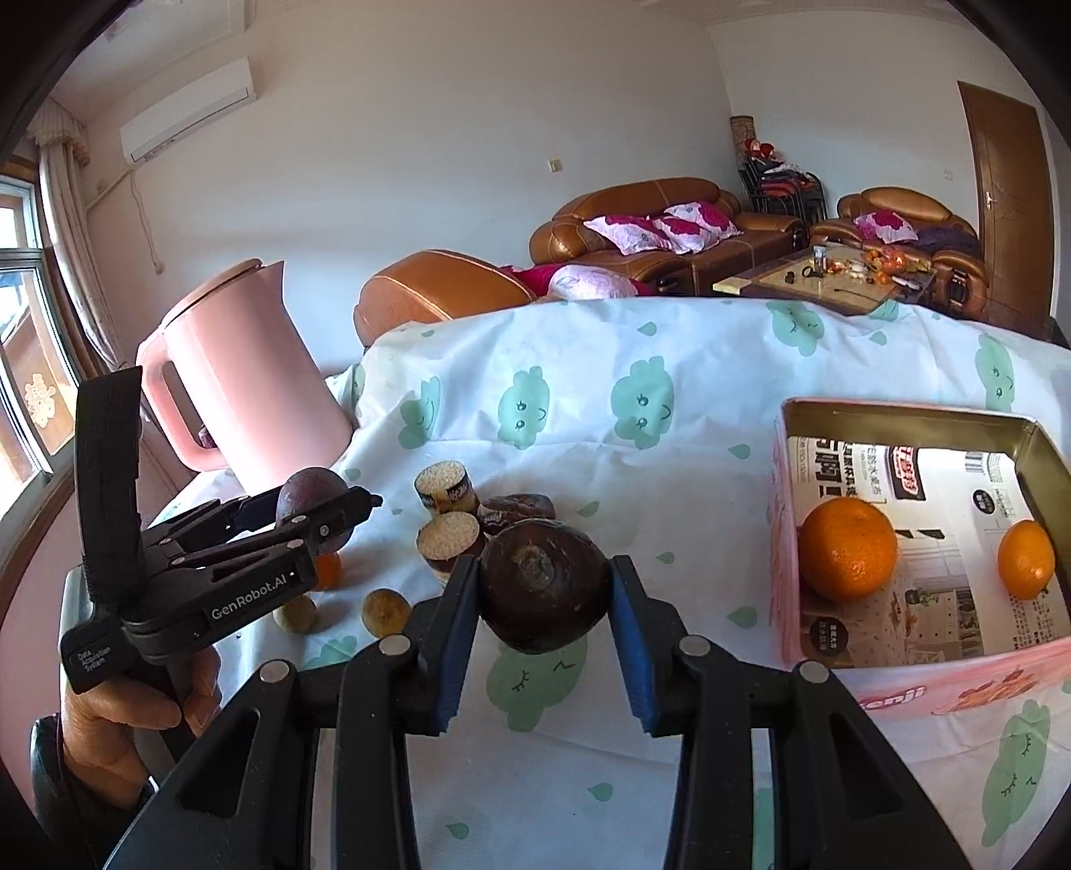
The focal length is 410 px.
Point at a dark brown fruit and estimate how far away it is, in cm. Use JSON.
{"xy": [544, 575], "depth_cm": 10.7}
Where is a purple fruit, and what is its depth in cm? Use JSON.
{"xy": [310, 487], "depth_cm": 18.5}
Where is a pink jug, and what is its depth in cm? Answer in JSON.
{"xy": [273, 418], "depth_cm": 31.6}
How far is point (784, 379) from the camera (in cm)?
23.0
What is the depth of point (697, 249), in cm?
214.8
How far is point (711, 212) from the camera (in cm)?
243.9
